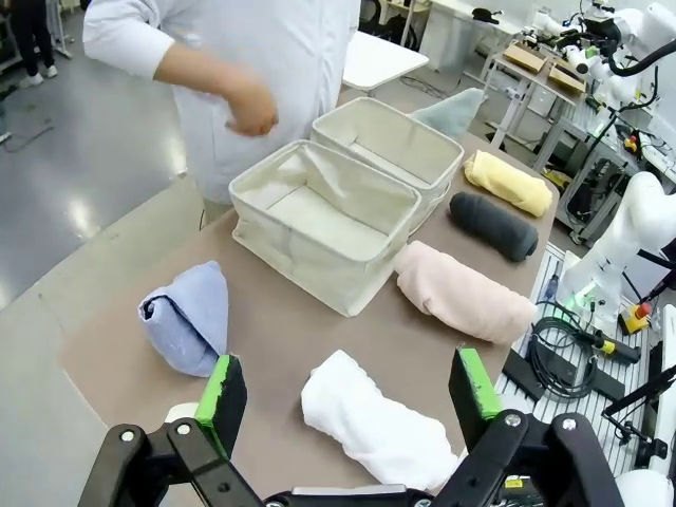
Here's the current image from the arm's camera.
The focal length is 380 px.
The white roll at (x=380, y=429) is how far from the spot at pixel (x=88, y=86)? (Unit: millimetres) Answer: 3560 mm
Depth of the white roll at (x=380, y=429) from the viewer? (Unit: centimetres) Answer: 45.7 cm
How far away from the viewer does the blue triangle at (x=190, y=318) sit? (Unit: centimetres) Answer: 44.3 cm
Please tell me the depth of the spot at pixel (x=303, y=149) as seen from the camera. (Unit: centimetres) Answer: 73.7 cm
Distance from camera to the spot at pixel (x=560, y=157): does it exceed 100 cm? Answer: Yes
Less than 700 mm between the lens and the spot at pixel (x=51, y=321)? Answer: No
